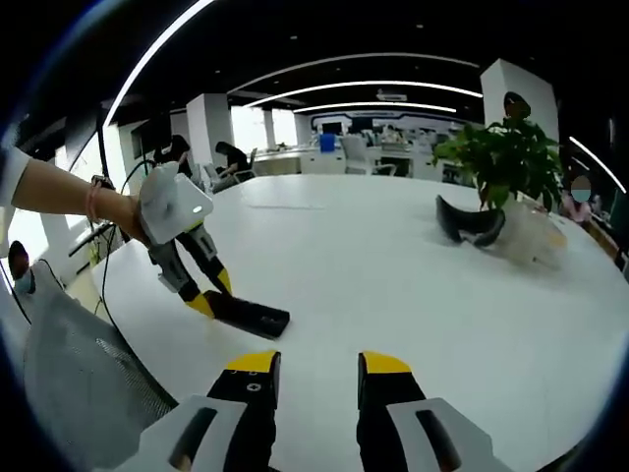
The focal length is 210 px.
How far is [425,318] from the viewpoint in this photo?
0.233 metres

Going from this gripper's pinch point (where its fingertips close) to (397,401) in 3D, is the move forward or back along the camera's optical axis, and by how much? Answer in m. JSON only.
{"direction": "back", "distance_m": 0.069}

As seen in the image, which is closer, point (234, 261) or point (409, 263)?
point (409, 263)

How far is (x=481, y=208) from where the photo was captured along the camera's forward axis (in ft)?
1.223

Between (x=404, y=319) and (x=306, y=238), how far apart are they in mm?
275

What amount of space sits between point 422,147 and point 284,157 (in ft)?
7.006

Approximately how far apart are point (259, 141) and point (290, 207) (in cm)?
493.1

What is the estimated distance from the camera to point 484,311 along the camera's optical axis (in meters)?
0.218

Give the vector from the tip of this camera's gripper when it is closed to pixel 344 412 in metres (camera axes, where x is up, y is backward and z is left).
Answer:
(-0.093, -0.021, -0.015)

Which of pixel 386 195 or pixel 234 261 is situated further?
pixel 386 195

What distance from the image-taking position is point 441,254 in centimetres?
35.1

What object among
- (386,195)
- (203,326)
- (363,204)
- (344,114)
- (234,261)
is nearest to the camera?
(203,326)

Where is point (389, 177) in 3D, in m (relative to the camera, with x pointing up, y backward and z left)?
(0.377, -0.957, -0.374)

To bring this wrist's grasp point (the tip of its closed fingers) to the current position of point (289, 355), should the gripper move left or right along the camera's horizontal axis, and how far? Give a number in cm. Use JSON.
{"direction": "left", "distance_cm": 4.1}

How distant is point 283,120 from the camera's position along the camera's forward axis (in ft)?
15.654

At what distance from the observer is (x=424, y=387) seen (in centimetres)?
15.4

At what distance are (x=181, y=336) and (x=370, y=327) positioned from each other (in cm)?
25.9

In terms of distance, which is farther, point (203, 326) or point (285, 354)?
point (203, 326)

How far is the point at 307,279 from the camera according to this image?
1.073 ft

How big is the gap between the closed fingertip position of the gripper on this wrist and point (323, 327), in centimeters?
12.2

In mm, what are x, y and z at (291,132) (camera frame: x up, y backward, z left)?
(3274, -4977, 672)

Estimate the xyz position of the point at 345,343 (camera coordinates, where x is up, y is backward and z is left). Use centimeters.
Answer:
(-10.5, -22.0, -3.4)

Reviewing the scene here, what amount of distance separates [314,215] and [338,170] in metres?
2.211

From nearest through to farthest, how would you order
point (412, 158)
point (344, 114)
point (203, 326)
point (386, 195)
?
point (203, 326), point (386, 195), point (412, 158), point (344, 114)

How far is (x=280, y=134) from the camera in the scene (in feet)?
15.664

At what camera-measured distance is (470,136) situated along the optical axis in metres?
0.347

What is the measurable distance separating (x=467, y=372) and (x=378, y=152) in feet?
8.795
